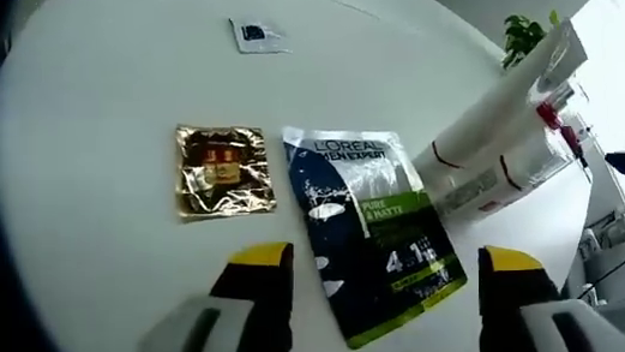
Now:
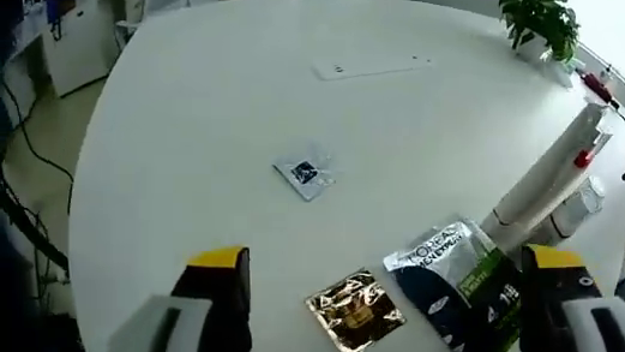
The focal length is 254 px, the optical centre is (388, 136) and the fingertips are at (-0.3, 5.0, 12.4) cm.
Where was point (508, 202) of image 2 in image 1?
[450, 134]
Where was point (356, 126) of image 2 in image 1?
[321, 29]
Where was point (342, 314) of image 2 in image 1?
[205, 158]
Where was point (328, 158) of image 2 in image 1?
[281, 35]
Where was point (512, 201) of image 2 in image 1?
[455, 133]
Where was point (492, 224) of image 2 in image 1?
[427, 160]
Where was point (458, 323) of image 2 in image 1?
[344, 249]
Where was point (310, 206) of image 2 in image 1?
[242, 58]
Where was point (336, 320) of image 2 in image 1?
[195, 164]
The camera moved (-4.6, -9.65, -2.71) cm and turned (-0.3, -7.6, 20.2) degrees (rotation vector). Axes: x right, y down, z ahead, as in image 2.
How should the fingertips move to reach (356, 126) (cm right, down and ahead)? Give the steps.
Match in image 1: (321, 29)
Lens distortion: too large to triangulate
Estimated depth ≈ 34.2 cm
Right of the camera = (x - centre x) × depth / focal length = (356 - 388) × 34.2 / 254 = -4.3 cm
Down from the camera = (y - centre y) × depth / focal length = (126 - 136) × 34.2 / 254 = -1.3 cm
From the fingertips = (right, down, depth) - fingertips = (-4.3, -1.3, 34.2) - (-0.3, 5.0, 12.4) = (-4.0, -6.3, 21.8) cm
Would closing now pinch that exact spot? no
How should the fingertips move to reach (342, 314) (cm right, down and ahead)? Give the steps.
Match in image 1: (205, 158)
Lens distortion: too large to triangulate
Estimated depth ≈ 16.8 cm
Right of the camera ≈ -3.8 cm
Down from the camera ≈ 14.5 cm
From the fingertips = (right, down, depth) - fingertips = (-3.8, 14.5, 16.8) - (-0.3, 5.0, 12.4) = (-3.5, 9.5, 4.4) cm
Would closing now pinch that exact spot? no
